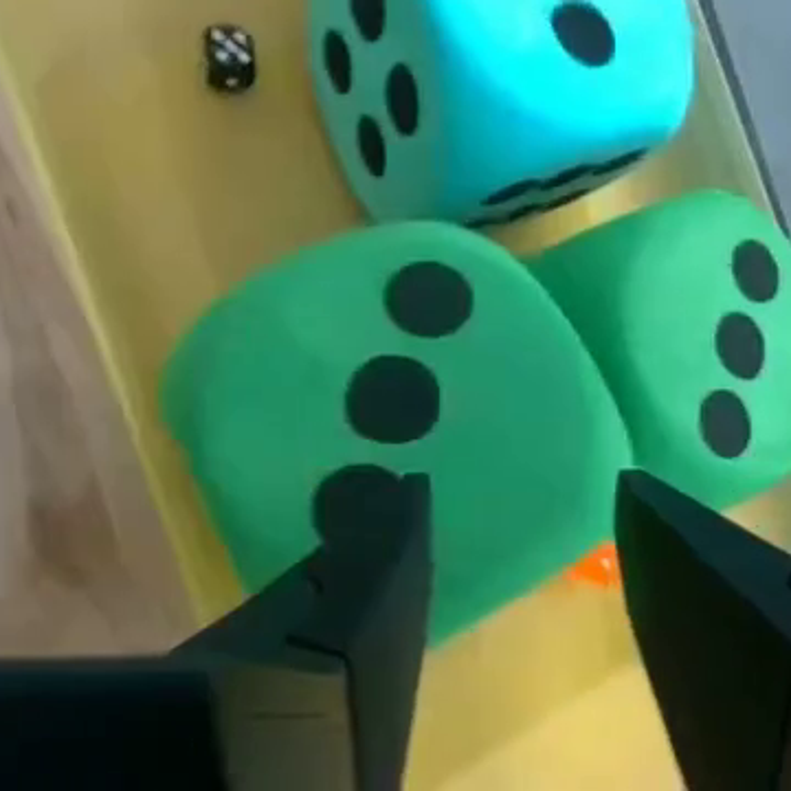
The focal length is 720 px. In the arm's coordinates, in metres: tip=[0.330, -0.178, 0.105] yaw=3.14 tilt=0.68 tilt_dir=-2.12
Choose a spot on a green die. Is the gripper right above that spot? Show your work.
Green die: pixel (383, 363)
Going straight down, the gripper lands at: (474, 521)
Gap right in the image ≈ -0.018 m
Gap up in the image ≈ 0.029 m
Image right, in the arm's axes = (cos(yaw), sin(yaw)) = (cos(3.14), sin(3.14)) = (-1.000, 0.002)
Image up, in the arm's axes = (-sin(yaw), cos(yaw)) = (-0.002, -1.000)
Move = gap right × image right + gap up × image up = -0.018 × (-1.000, 0.002) + 0.029 × (-0.002, -1.000) = (0.018, -0.029) m
Target = tip + move = (0.330, -0.178) + (0.018, -0.029) = (0.348, -0.207) m
Distance to move = √(0.018² + (-0.029)²) = 0.034 m
Lined up (within 0.02 m)? 0.034 ≥ 0.02, so no
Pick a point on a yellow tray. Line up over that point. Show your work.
Yellow tray: pixel (190, 185)
Going straight down, the gripper lands at: (474, 521)
Gap right in the image ≈ -0.054 m
Gap up in the image ≈ 0.098 m
Image right, in the arm's axes = (cos(yaw), sin(yaw)) = (cos(3.14), sin(3.14)) = (-1.000, 0.002)
Image up, in the arm's axes = (-sin(yaw), cos(yaw)) = (-0.002, -1.000)
Move = gap right × image right + gap up × image up = -0.054 × (-1.000, 0.002) + 0.098 × (-0.002, -1.000) = (0.054, -0.098) m
Target = tip + move = (0.330, -0.178) + (0.054, -0.098) = (0.384, -0.276) m
Distance to move = √(0.054² + (-0.098)²) = 0.112 m
Lined up already (within 0.02 m)? 0.112 ≥ 0.02, so no
